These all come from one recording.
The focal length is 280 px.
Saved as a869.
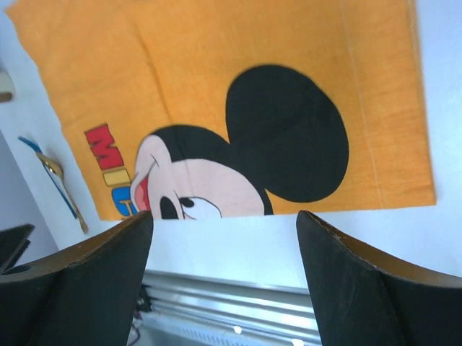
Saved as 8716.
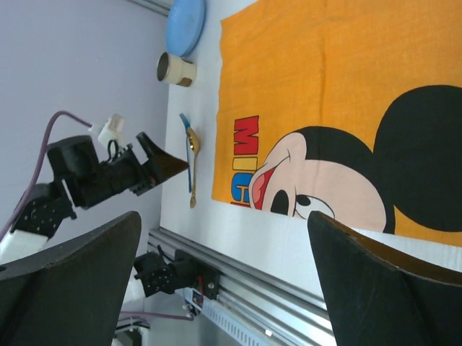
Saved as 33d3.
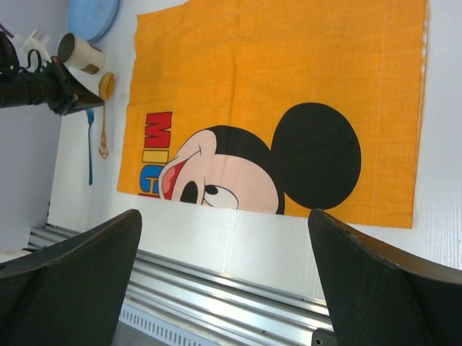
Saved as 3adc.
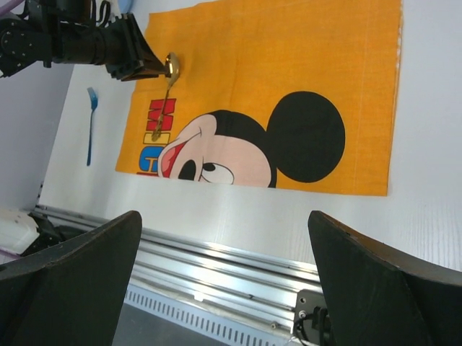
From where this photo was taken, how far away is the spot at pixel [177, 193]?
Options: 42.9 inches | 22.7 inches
22.7 inches
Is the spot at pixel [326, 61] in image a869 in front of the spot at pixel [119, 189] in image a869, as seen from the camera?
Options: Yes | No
Yes
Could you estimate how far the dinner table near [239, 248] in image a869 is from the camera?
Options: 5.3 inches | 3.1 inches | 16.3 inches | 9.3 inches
16.3 inches
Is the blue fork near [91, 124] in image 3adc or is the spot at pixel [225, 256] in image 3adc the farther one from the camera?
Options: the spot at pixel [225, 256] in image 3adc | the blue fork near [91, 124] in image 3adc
the blue fork near [91, 124] in image 3adc
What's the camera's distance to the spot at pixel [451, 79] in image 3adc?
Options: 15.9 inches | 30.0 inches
15.9 inches
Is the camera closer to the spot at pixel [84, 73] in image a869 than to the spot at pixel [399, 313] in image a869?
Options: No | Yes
No
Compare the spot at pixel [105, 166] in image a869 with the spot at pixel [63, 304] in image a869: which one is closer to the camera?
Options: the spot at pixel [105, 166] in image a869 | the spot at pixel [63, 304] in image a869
the spot at pixel [63, 304] in image a869
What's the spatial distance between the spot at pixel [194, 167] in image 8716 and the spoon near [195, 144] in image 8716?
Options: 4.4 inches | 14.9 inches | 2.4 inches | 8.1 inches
2.4 inches
